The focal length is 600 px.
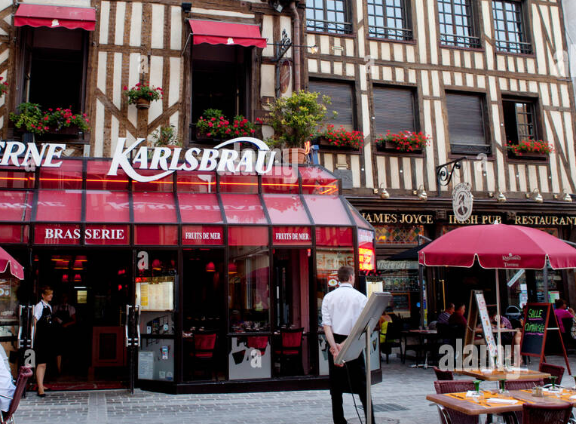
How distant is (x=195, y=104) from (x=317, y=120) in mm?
2526

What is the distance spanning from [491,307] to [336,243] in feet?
16.7

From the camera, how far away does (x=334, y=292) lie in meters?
6.53

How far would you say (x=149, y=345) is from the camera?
9658 mm

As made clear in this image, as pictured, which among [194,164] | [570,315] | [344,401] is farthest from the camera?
[570,315]

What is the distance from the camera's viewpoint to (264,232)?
10284mm

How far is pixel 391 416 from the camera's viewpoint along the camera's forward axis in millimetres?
7512

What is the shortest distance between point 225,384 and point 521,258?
5014 millimetres

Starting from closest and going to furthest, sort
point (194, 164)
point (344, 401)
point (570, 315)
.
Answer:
1. point (344, 401)
2. point (194, 164)
3. point (570, 315)

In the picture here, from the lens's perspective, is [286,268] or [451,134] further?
[451,134]

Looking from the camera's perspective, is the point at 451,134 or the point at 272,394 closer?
the point at 272,394

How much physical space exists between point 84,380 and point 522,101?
12.4 meters

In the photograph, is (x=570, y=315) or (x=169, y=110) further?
(x=570, y=315)

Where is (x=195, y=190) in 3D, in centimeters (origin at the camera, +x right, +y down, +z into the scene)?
(-167, -39, 1066)

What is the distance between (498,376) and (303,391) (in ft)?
14.9

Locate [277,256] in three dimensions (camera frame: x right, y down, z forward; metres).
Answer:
(-0.21, 0.80, 10.93)

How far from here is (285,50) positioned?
11.8 m

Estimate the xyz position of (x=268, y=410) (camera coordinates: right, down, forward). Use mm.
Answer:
(-265, 2651, 8033)

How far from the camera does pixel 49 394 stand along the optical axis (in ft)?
29.3

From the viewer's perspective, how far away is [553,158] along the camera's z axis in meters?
15.4

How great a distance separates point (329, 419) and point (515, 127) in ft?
35.2

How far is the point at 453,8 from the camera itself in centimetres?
1546

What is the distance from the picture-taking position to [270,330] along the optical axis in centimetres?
998
